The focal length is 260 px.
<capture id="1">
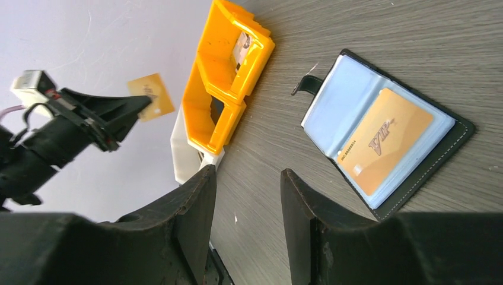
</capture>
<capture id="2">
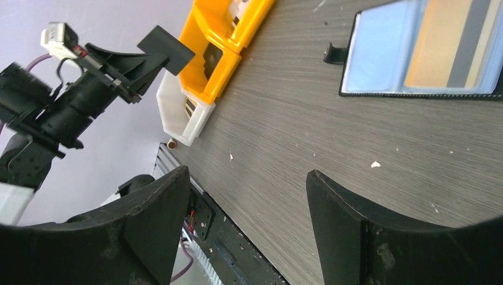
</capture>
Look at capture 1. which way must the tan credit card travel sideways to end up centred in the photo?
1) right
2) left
2
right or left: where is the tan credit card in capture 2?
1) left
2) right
2
